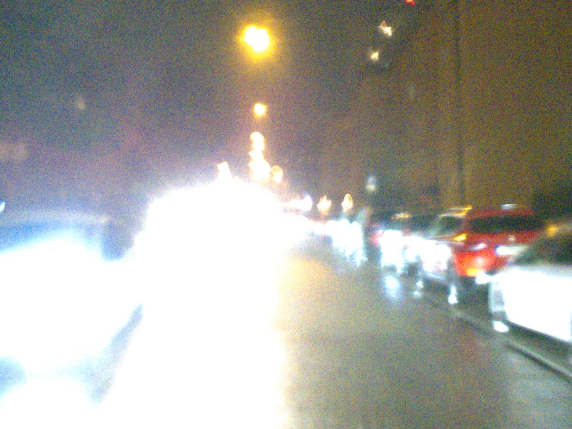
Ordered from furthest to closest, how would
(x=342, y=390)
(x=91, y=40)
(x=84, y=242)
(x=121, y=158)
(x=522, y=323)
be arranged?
(x=121, y=158)
(x=91, y=40)
(x=522, y=323)
(x=84, y=242)
(x=342, y=390)

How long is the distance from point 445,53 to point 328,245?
17457 millimetres

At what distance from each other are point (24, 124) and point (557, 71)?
95.7 feet

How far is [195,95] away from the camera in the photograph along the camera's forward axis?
5179 cm

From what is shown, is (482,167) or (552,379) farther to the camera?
(482,167)

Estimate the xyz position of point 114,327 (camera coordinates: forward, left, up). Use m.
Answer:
(8.34, 1.89, -1.19)

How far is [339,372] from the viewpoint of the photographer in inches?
290

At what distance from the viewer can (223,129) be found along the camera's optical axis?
49.8 metres

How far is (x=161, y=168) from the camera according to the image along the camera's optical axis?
6517 centimetres

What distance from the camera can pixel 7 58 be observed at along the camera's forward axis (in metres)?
24.4

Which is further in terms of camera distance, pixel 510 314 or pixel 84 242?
pixel 510 314

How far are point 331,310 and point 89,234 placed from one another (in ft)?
14.0

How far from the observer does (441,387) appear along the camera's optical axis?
22.3 feet

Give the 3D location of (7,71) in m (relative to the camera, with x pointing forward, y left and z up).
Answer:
(23.41, 8.54, 4.19)

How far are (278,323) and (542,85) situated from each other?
35068 mm

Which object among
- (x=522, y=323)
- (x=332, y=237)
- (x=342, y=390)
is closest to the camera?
(x=342, y=390)

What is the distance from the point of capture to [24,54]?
1000 inches

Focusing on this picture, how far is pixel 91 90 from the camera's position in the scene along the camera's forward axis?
80.5 feet

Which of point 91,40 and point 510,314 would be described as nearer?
point 510,314

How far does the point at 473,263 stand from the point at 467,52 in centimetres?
3178

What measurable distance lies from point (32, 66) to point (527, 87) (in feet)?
89.6

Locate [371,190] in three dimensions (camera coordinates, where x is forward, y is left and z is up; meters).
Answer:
(38.74, -4.45, 1.22)

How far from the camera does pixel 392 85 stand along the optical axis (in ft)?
256
